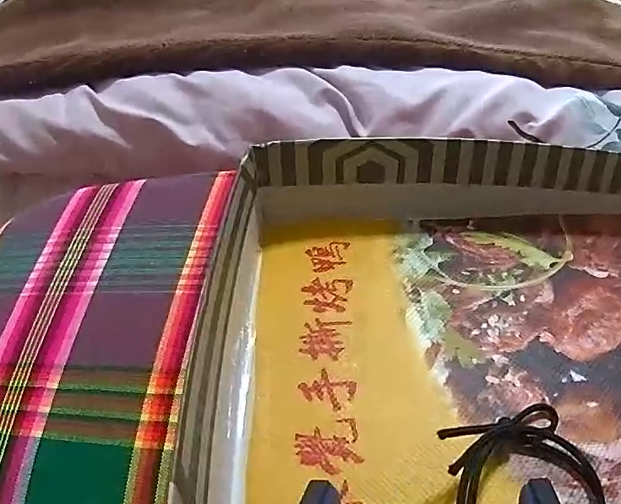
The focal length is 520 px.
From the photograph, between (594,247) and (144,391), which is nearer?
(144,391)

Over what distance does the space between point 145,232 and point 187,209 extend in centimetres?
2.1

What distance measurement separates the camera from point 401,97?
39.1 centimetres

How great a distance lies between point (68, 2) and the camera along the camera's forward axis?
0.525 metres

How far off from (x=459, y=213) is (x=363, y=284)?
0.175ft

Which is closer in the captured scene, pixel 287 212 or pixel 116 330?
pixel 116 330

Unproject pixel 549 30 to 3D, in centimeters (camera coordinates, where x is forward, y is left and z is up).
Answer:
(51.6, -25.2, 26.8)

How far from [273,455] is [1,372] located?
11.7 cm

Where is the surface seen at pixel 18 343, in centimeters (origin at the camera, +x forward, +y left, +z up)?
(18.1, 11.8, -2.8)

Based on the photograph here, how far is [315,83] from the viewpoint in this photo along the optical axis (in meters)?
0.413

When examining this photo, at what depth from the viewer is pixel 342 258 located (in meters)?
0.190

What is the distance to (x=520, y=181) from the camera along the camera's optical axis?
19.3 cm

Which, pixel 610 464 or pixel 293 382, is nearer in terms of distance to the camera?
pixel 610 464

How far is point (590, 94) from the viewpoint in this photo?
39.3cm

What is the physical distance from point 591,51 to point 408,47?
0.208m

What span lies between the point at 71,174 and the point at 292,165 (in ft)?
1.010

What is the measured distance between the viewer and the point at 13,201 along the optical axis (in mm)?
433

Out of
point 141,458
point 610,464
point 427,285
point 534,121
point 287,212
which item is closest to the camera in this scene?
point 610,464

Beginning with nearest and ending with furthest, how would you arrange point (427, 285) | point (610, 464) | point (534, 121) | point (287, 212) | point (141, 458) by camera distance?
point (610, 464), point (141, 458), point (427, 285), point (287, 212), point (534, 121)

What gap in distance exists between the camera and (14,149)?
40.5cm

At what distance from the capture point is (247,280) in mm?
181

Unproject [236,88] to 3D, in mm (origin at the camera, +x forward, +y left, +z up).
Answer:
(409, 64, 134)

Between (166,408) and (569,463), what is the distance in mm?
123
